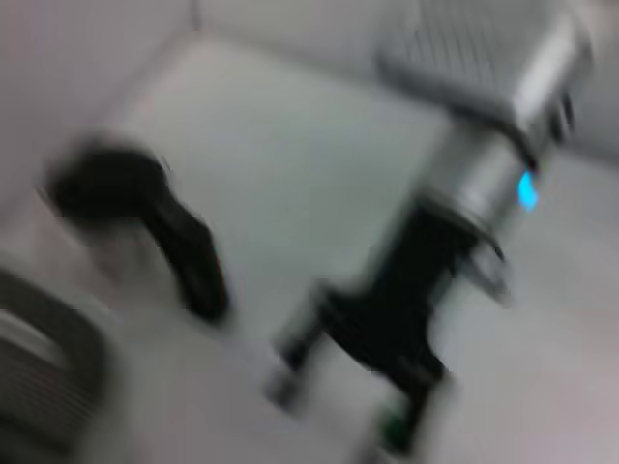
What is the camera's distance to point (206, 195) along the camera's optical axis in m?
0.58

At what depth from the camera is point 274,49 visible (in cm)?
76.8

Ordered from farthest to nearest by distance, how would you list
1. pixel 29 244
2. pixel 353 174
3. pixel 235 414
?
pixel 353 174 > pixel 29 244 > pixel 235 414

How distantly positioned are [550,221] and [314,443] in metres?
0.35

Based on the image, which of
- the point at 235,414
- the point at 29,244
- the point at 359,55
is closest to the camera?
the point at 235,414

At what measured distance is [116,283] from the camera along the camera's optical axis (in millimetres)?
508

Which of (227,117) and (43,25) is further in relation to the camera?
(227,117)

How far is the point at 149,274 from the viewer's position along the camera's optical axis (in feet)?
1.70

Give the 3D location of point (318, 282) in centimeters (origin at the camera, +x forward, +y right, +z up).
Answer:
(53.2, 1.4, -4.2)

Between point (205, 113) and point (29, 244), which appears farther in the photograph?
point (205, 113)

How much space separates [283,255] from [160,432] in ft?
0.63

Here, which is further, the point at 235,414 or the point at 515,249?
the point at 515,249

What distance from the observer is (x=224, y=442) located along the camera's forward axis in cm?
43.1

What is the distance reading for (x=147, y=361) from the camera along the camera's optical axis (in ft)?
1.53

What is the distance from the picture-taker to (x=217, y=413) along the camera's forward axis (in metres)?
0.44

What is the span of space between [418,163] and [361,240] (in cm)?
13.8

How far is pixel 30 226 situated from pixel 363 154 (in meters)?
0.34

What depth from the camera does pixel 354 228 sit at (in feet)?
1.91

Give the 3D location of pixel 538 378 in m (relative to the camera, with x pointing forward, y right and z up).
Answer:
(0.495, 0.196, -0.119)

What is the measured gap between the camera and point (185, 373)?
0.46m

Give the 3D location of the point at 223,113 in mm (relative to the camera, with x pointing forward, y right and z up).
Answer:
(671, -90, 140)

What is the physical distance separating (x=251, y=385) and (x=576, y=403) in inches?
10.38

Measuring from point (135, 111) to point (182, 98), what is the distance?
56 millimetres
